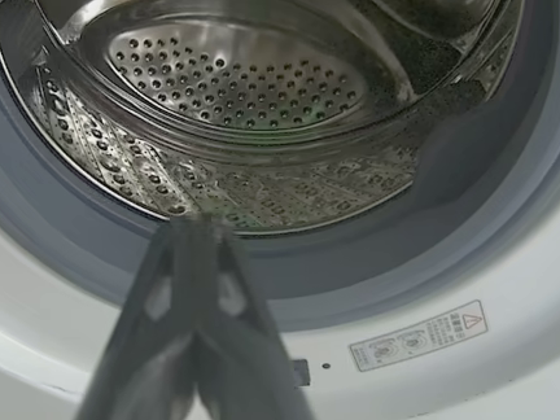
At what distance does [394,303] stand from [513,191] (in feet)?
0.313

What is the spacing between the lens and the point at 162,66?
73.1 centimetres

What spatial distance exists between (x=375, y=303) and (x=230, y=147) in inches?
16.94

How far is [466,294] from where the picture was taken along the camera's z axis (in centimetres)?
38.7

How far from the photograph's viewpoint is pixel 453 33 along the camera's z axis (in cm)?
70.3

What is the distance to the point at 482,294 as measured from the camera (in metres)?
0.387

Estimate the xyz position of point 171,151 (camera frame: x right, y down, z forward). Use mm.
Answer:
(-130, -69, 753)

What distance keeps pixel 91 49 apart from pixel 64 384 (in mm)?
421

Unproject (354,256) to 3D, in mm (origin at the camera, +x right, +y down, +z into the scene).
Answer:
(45, 29, 413)

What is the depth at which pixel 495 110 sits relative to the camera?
0.362 meters

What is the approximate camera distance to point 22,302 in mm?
402

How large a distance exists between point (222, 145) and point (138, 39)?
0.162m

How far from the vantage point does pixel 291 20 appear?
70.3 cm

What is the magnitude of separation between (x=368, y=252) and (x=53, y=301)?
0.202m

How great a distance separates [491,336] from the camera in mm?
405

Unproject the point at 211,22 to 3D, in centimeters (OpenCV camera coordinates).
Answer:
(-7.6, -20.6, 70.0)

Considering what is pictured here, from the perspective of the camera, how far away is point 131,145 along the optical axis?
2.395 ft
